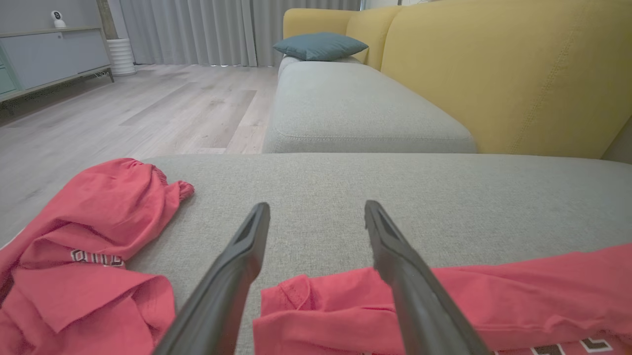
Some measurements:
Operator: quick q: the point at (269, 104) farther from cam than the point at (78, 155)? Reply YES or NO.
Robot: YES
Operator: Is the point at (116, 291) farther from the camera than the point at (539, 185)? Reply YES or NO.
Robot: NO
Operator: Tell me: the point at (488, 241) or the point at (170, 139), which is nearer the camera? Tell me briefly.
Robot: Closer: the point at (488, 241)
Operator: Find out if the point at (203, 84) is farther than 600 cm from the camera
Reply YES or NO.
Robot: NO
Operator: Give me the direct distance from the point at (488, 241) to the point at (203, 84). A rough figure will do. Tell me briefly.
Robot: Straight line: 276 cm.
